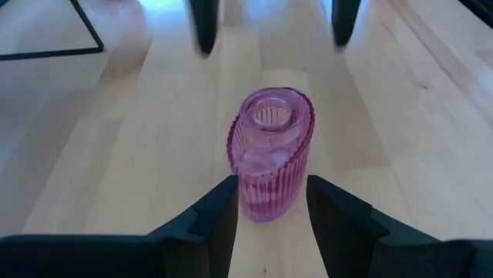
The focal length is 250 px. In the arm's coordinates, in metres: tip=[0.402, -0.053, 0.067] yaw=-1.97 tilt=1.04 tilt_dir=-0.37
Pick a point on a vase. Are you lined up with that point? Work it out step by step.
Vase: pixel (269, 155)
Where the gripper would land if lowered straight down: (269, 241)
Offset right in the image: about 0.000 m
Offset up in the image: about 0.021 m
Image right, in the arm's axes = (cos(yaw), sin(yaw)) = (cos(-1.97), sin(-1.97)) = (-0.389, -0.921)
Image up, in the arm's axes = (-sin(yaw), cos(yaw)) = (0.921, -0.389)
Move = offset right * image right + offset up * image up = 0.000 * (-0.389, -0.921) + 0.021 * (0.921, -0.389) = (0.019, -0.008) m
New position = tip + move = (0.402, -0.053) + (0.019, -0.008) = (0.421, -0.061) m
Distance to move = sqrt(0.019^2 + (-0.008)^2) = 0.021 m
Lined up (within 0.02 m)? 0.021 >= 0.02, so no
